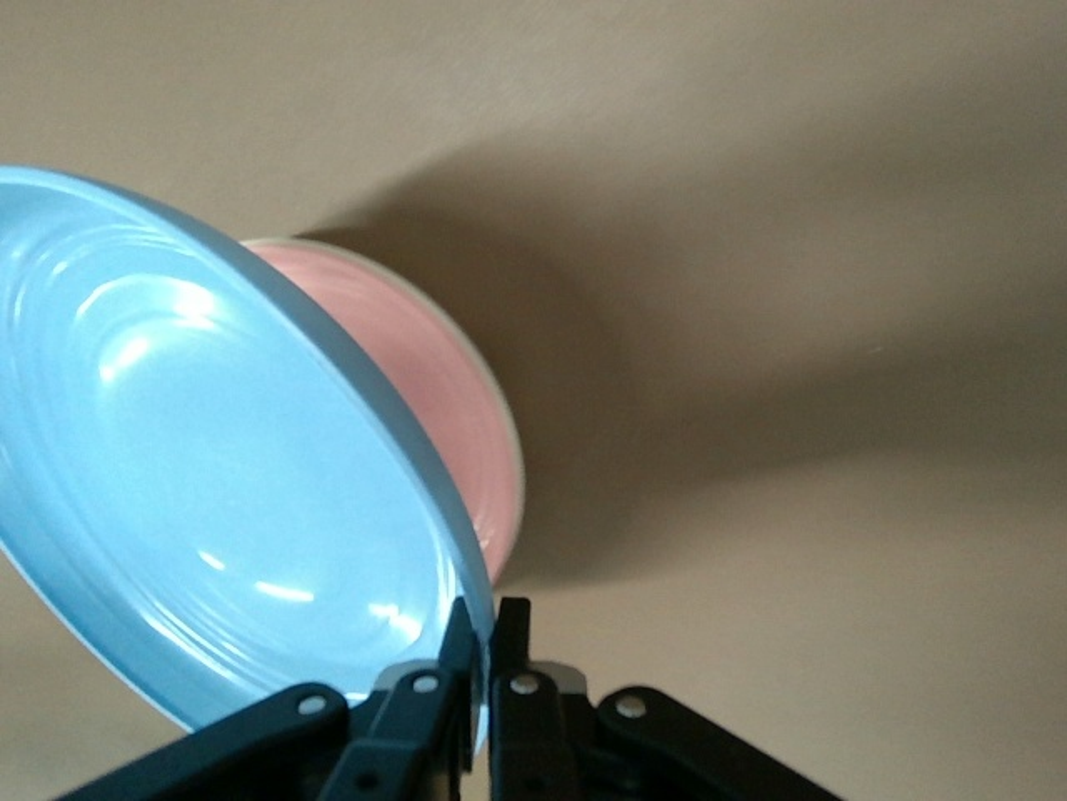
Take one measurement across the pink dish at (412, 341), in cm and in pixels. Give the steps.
True span ≈ 14.4 cm
Edge pixels: (321, 244), (520, 514)
Span in pixels = √((520 − 321)² + (514 − 244)²) = 335 px
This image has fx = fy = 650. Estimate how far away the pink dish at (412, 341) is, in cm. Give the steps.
Depth = focal length × true span ÷ span in pixels = 650 × 14.4 ÷ 335 = 27.9 cm
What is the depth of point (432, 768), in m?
0.099
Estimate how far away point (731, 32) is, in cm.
21.2
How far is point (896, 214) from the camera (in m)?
0.218
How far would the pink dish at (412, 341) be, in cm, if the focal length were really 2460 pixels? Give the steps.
Depth = focal length × true span ÷ span in pixels = 2460 × 14.4 ÷ 335 = 105.7 cm
